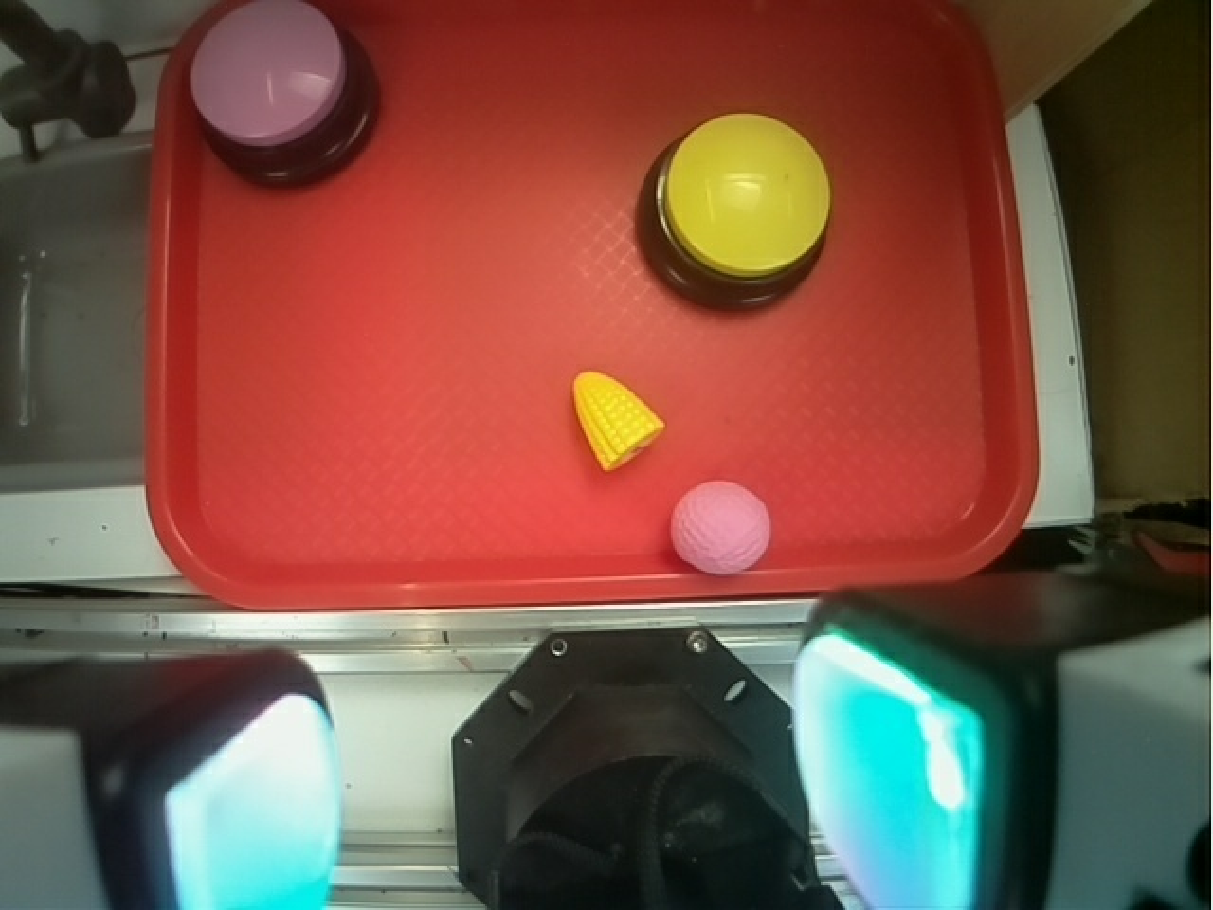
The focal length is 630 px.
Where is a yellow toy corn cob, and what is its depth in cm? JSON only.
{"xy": [620, 425], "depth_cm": 26.9}
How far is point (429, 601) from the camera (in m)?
0.275
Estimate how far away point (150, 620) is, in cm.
29.1
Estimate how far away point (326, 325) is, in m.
0.293
